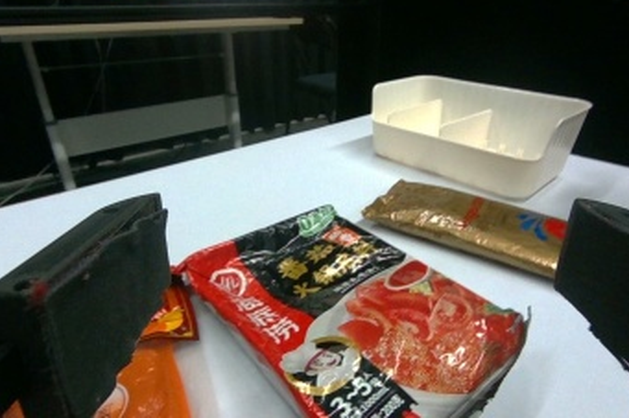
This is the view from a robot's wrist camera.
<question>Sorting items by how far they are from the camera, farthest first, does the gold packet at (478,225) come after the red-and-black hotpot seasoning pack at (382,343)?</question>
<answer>no</answer>
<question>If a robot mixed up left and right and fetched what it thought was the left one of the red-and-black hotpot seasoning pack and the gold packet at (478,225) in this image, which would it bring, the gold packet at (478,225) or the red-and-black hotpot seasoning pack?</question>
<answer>the gold packet</answer>
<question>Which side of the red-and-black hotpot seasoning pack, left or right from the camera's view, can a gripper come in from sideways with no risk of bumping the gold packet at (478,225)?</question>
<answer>left</answer>
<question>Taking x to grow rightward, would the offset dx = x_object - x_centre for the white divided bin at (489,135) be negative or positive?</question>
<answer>positive</answer>
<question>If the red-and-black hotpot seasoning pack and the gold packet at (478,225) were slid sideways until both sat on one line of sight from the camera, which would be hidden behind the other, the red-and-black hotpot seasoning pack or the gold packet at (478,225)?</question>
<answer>the gold packet</answer>
